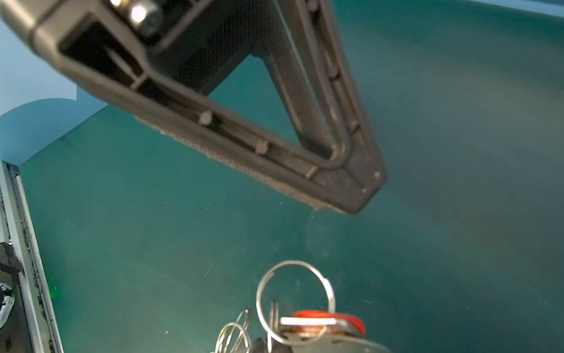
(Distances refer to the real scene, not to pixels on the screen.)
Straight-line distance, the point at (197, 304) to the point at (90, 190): 262 mm.
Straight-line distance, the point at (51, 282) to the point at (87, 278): 53 mm.
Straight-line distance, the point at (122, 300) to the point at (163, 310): 56 mm.
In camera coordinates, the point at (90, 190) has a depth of 430 mm.
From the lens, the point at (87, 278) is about 343 mm away.
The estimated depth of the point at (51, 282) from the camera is 352 mm.
